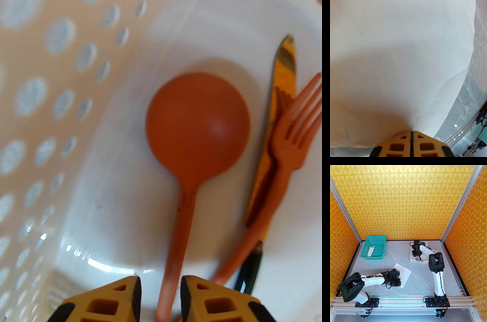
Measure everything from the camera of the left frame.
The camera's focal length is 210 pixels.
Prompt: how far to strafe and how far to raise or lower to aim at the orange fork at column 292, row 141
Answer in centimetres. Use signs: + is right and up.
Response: [6, 6]

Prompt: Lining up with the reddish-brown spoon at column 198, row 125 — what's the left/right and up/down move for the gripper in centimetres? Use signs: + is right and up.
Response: [1, 6]

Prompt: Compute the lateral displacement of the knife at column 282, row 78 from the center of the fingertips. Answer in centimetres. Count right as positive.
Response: 6

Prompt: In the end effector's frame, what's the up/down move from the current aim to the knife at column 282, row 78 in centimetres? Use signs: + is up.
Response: 9

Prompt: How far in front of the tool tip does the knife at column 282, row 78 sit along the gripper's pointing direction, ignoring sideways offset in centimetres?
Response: 4

